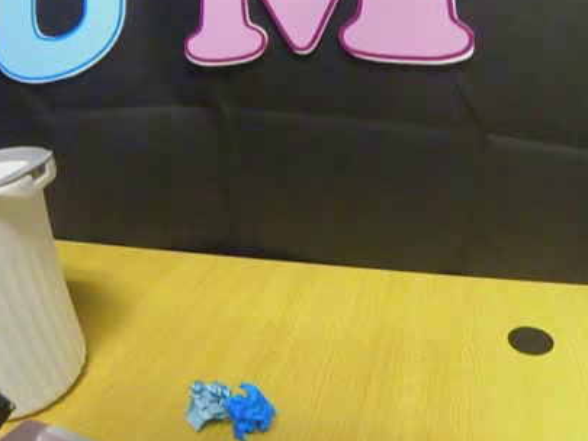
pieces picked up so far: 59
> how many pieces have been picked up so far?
59 pieces
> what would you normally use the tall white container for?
it's normally used for holding trash.
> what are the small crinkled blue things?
crumpled bits of paper
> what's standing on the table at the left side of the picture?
a white ribbed plastic bin
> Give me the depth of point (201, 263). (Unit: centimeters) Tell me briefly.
The camera is separated from point (201, 263) by 63.5 cm.
